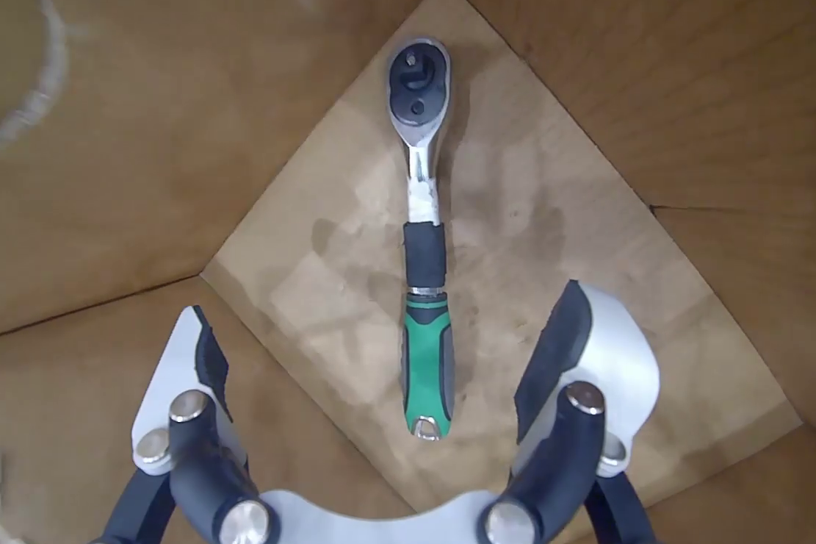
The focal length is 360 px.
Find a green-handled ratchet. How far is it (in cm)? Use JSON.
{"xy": [420, 69], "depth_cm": 16.3}
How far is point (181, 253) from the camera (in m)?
0.207
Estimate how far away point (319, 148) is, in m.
0.207
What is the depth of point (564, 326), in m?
0.094
